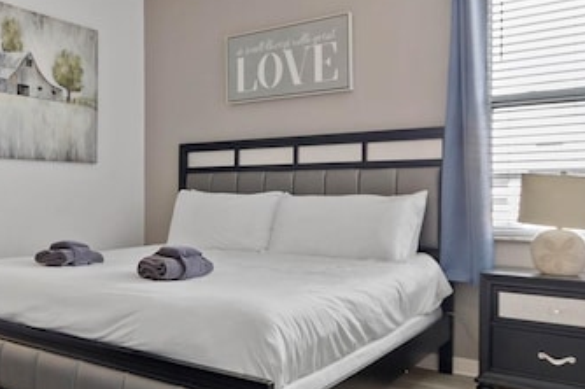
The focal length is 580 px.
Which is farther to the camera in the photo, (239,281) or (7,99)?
(7,99)

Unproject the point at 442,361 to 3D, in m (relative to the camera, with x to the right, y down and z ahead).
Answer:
(0.86, 1.00, 3.71)

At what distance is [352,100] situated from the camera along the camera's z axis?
406 cm

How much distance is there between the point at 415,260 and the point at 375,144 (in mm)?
891

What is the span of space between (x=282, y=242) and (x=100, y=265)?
1.18 m

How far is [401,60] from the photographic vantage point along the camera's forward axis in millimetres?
3893

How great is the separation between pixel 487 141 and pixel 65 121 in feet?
9.33

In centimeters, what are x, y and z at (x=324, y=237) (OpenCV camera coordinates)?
(17, 25, 349)

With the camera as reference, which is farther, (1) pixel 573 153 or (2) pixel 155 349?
(1) pixel 573 153

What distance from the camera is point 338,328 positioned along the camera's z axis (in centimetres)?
225

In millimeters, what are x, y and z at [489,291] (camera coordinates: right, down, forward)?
(975, 494, 3210)

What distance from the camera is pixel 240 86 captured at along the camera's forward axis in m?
4.46

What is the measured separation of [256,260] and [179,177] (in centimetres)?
169

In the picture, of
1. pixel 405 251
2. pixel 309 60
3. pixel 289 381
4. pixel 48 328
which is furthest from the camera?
pixel 309 60

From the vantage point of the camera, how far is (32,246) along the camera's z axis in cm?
389

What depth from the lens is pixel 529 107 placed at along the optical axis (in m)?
3.60

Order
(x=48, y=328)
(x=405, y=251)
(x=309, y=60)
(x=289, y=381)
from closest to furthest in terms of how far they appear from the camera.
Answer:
1. (x=289, y=381)
2. (x=48, y=328)
3. (x=405, y=251)
4. (x=309, y=60)

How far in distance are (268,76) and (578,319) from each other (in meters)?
2.47

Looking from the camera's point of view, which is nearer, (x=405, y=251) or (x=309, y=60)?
(x=405, y=251)

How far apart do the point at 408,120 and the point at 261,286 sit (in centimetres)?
197

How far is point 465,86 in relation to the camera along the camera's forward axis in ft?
11.7

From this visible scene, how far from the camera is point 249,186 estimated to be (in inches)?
171

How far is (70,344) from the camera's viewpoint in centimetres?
217
